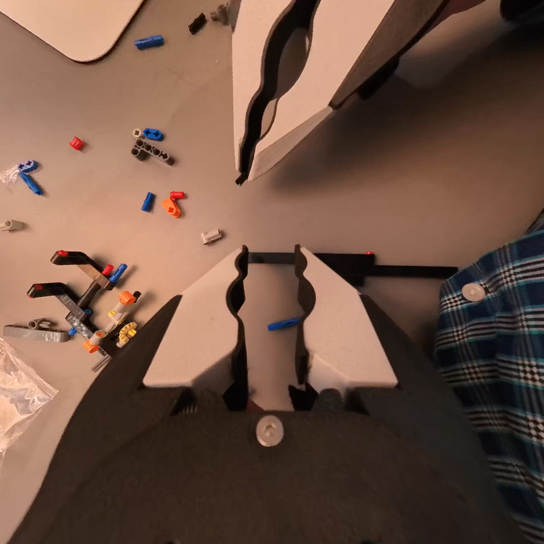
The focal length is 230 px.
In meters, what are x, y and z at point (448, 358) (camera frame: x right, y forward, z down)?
(0.100, 0.129, 0.049)

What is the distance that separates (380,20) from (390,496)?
5.67 inches

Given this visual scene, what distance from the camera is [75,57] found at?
0.194 metres

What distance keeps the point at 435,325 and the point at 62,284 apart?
0.294m

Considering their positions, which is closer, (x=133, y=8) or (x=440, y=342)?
(x=440, y=342)

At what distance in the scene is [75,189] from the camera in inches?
7.62

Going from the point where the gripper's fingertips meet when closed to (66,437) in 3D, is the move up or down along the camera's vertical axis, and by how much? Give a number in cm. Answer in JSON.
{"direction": "down", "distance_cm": 5.3}

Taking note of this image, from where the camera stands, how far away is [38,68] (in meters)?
0.200

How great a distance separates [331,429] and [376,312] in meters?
0.048

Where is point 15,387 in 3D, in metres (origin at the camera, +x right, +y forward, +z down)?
(-0.211, 0.188, 0.095)

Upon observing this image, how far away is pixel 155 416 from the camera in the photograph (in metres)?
0.055

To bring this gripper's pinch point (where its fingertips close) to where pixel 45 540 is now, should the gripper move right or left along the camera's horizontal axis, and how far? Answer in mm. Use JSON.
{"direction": "left", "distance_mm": 36}

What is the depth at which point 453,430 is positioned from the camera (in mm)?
53

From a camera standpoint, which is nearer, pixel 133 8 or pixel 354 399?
pixel 354 399

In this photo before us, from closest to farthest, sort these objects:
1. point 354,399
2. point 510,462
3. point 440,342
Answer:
point 354,399, point 510,462, point 440,342

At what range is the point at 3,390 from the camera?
0.189m

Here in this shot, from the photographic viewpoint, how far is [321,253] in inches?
6.89

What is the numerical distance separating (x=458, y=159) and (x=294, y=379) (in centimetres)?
20.4

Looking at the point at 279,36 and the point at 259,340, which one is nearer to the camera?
the point at 279,36

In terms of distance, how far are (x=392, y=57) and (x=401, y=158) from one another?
0.314ft

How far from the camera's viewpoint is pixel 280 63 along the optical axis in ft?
0.428

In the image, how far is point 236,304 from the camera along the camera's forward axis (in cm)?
10.5

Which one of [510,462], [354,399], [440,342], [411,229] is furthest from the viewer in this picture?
[411,229]

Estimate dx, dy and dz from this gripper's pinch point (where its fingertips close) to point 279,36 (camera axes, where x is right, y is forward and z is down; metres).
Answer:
(0.003, -0.045, -0.095)

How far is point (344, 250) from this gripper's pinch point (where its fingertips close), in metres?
0.060

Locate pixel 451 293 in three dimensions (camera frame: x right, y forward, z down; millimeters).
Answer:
(109, 139, 13)

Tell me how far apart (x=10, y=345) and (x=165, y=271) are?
149 mm
